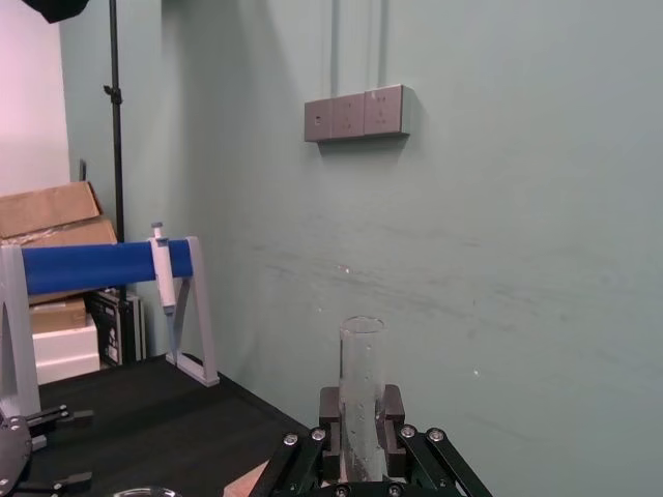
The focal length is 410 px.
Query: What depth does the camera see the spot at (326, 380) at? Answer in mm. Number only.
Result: 1022
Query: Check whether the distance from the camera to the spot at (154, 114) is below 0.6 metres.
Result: Nope.
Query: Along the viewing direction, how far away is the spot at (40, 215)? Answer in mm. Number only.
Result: 1613
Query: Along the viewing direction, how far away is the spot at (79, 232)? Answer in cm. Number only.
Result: 166.4
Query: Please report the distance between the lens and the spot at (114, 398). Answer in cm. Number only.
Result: 70.9
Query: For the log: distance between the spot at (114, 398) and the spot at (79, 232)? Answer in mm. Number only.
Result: 1214
